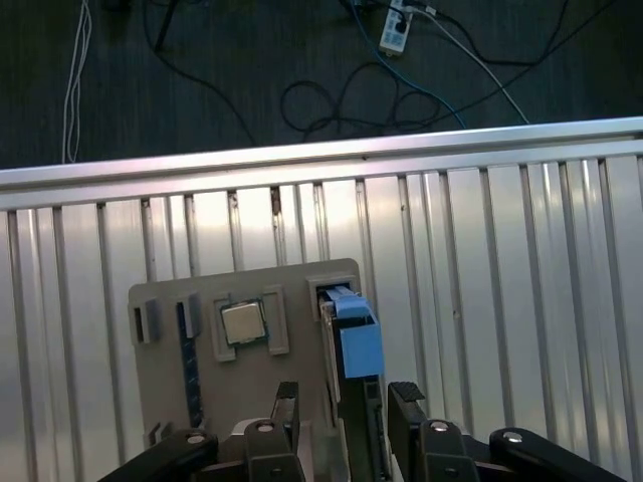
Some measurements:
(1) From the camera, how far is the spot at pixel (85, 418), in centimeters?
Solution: 35.6
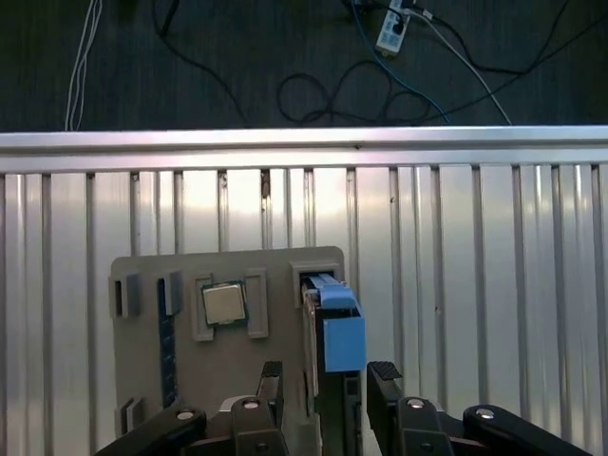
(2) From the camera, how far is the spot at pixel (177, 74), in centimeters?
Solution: 118.8
